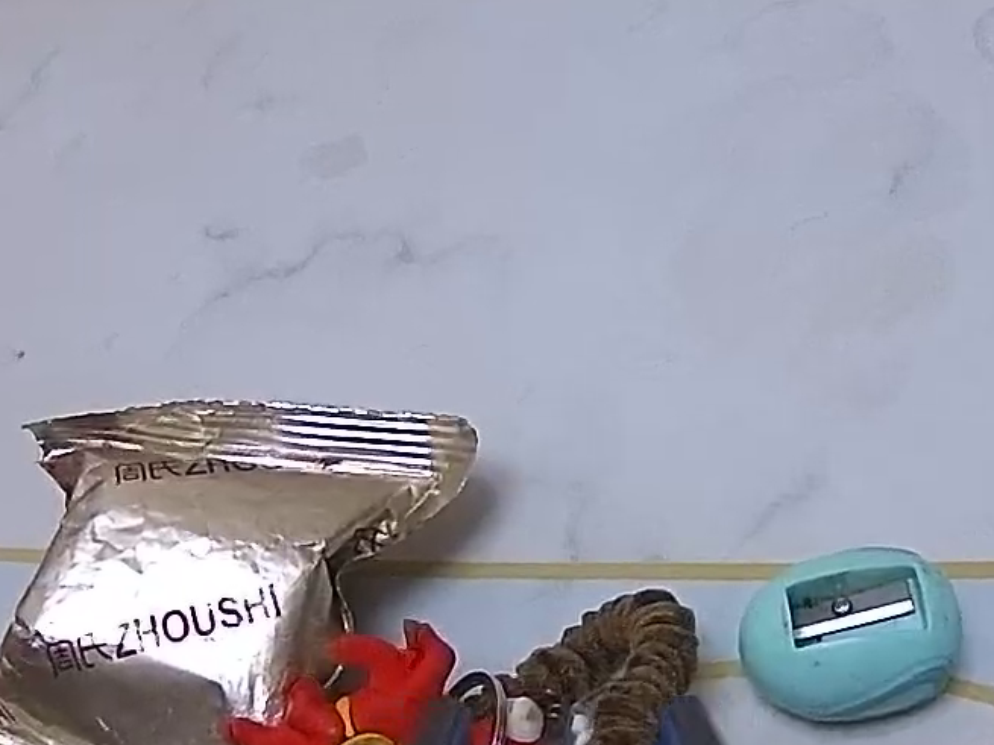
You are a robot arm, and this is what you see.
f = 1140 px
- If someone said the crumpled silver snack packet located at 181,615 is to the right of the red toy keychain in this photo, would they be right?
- No
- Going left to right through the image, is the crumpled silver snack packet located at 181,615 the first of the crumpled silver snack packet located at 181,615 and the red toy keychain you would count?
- Yes
